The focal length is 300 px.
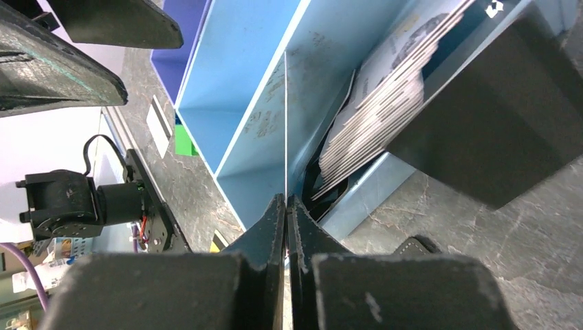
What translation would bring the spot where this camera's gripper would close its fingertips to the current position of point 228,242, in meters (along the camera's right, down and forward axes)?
(-0.065, 0.066, 0.173)

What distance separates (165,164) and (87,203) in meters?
0.111

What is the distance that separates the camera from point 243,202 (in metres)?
0.185

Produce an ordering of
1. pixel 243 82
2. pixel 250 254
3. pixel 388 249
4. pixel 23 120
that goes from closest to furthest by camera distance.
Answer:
1. pixel 250 254
2. pixel 388 249
3. pixel 243 82
4. pixel 23 120

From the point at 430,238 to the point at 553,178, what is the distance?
0.212 feet

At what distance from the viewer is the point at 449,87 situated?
91 millimetres

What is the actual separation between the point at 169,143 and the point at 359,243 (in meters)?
0.314

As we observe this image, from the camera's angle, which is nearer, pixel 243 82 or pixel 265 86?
pixel 265 86

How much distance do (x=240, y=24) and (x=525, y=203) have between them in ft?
0.650

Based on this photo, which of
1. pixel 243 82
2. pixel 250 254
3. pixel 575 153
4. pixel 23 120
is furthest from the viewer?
pixel 23 120

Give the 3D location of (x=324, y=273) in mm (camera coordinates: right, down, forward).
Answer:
(4, 12, 32)

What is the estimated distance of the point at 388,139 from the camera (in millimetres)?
109

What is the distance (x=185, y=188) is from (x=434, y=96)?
34.8 centimetres

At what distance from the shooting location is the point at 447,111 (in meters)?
0.097

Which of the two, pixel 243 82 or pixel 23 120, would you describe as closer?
pixel 243 82

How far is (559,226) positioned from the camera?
0.427 feet

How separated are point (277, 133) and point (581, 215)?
0.152 metres

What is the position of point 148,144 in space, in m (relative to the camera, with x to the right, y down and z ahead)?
(-0.228, -0.035, 0.476)

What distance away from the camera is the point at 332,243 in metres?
0.086

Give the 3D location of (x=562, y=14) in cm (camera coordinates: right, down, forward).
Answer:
(11.5, -6.4, 12.5)

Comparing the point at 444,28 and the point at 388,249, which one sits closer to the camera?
the point at 444,28

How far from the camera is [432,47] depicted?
3.67 inches

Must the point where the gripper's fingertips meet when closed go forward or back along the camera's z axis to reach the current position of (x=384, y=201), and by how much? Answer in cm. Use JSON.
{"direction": "forward", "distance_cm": 3.9}

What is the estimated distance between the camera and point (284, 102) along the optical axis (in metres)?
0.171

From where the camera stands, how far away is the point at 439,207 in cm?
16.6

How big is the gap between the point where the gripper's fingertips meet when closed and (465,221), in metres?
0.096

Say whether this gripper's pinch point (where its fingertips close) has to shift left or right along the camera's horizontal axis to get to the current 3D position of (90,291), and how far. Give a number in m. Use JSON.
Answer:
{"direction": "left", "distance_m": 0.020}
